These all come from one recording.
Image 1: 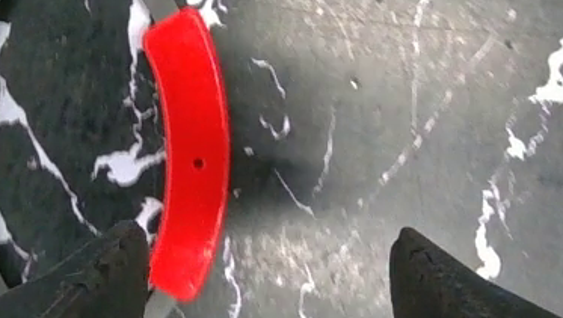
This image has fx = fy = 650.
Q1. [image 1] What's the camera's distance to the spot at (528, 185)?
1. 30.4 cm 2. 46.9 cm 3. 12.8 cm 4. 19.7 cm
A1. 4

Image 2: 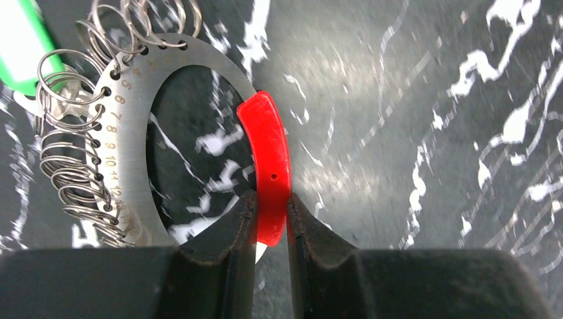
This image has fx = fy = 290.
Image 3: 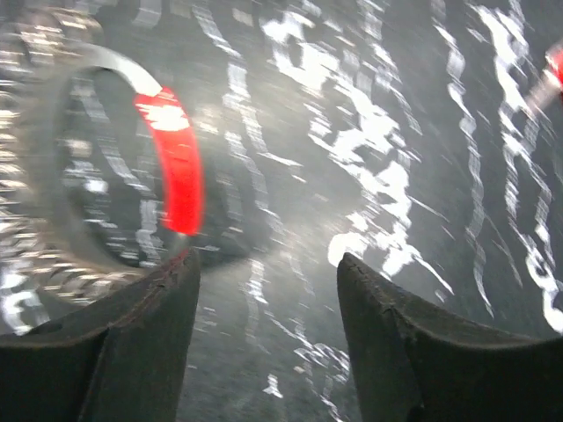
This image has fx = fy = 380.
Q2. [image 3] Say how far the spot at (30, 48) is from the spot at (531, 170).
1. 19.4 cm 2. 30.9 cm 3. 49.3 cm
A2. 2

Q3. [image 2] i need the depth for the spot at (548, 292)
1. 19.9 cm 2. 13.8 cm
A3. 1

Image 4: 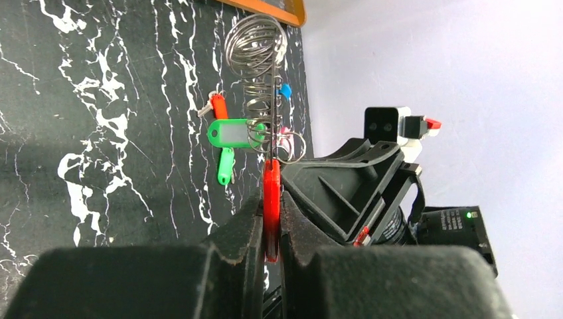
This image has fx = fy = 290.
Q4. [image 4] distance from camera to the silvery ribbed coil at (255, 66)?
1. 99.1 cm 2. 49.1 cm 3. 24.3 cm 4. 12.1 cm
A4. 4

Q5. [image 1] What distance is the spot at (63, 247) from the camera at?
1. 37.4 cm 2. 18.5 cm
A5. 2

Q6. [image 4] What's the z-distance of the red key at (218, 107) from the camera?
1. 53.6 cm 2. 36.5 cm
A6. 2

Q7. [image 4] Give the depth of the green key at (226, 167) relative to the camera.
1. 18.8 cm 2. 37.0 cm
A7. 2

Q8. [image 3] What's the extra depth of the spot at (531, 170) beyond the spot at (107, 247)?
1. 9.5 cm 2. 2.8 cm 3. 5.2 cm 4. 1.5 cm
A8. 3

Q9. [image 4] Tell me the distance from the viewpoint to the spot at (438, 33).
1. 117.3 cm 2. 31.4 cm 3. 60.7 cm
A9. 3

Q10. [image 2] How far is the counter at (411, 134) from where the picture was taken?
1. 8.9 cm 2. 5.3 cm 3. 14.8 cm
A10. 3

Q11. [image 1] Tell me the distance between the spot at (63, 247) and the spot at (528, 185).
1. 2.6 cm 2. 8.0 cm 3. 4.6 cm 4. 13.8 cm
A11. 4

